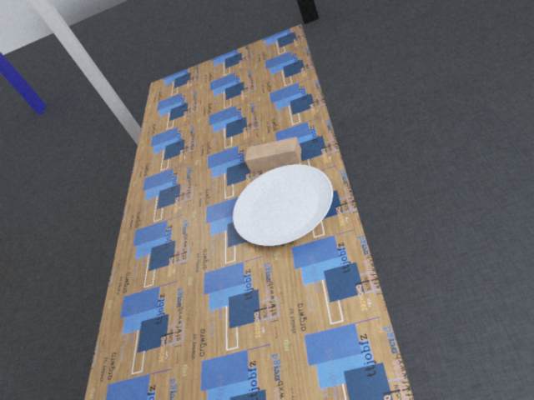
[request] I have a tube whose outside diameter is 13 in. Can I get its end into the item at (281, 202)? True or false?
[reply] false
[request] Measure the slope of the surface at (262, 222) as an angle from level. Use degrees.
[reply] 0
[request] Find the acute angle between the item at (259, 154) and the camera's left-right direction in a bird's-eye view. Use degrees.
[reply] 6
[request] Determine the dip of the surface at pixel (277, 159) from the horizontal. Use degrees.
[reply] 90
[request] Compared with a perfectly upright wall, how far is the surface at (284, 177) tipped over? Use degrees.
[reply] 67
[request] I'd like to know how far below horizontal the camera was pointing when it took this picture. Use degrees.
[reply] 43
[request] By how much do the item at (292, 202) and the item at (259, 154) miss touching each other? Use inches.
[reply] 1
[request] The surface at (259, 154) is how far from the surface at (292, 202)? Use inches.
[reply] 7
